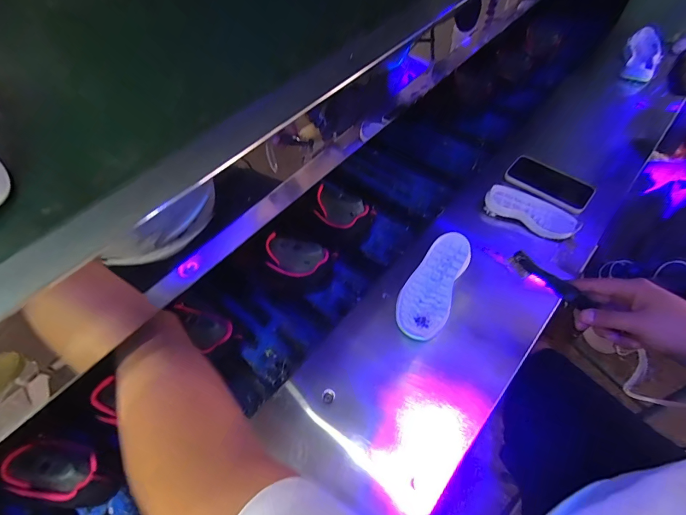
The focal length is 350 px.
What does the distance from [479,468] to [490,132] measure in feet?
3.222

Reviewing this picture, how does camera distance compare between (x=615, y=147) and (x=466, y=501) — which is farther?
(x=466, y=501)

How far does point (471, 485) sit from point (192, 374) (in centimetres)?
108.4

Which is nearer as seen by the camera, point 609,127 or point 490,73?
point 490,73

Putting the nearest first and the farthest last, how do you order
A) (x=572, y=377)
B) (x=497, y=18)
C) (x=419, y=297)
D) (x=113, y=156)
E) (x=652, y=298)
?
(x=113, y=156) → (x=652, y=298) → (x=419, y=297) → (x=572, y=377) → (x=497, y=18)

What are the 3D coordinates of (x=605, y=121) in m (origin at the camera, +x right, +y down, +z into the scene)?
(0.661, -0.341, 0.886)

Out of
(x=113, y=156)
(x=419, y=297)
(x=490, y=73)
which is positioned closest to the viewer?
(x=113, y=156)

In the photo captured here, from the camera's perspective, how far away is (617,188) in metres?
0.679

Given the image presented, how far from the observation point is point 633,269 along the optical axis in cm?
48.9

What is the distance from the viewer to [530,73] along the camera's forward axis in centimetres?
87.8

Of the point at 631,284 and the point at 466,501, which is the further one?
the point at 466,501

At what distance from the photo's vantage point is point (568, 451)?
1.939ft

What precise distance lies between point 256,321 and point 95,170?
37.2 centimetres

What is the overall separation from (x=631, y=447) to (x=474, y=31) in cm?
104.9

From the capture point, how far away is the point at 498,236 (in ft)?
2.327

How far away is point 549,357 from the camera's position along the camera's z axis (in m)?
0.665

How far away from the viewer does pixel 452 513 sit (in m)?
1.009

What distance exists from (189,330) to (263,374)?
135mm

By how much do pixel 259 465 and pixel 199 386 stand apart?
0.276 ft

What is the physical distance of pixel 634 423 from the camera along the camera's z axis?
0.570 meters

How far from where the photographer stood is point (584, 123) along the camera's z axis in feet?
2.992

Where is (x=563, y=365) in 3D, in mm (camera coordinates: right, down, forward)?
(407, 200, 651)

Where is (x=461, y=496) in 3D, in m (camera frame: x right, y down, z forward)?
(0.347, 0.702, 1.036)
